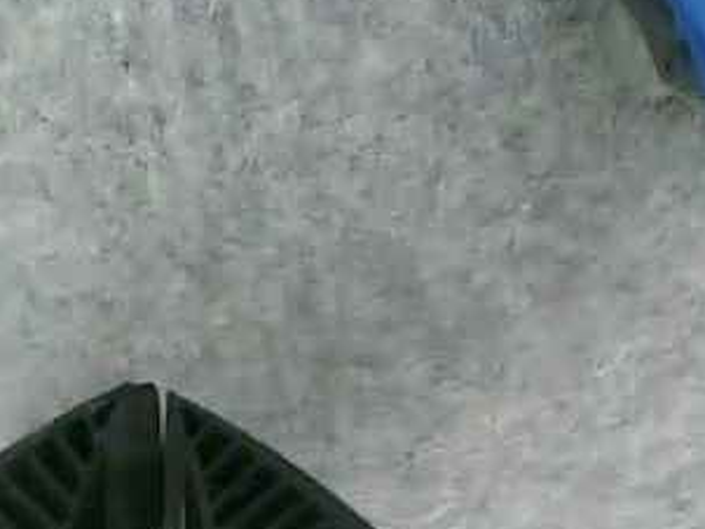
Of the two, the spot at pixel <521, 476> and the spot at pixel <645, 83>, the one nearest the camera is the spot at pixel <645, 83>.
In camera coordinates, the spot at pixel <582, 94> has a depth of 20.7 centimeters.
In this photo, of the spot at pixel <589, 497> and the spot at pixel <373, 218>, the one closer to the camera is the spot at pixel <373, 218>.
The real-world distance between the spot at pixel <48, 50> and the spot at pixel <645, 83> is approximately 11.3 centimeters.
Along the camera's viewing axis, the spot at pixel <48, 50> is 19.4 centimeters out.
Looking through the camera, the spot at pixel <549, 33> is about 20.1 centimeters away.
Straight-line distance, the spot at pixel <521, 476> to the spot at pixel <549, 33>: 10.1 centimeters.
